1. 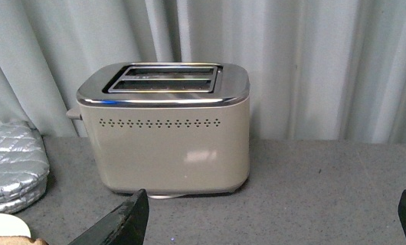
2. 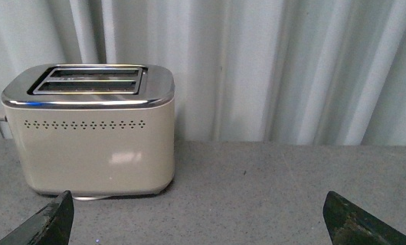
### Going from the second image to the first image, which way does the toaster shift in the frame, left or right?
Right.

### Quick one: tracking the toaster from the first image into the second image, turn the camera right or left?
Left.

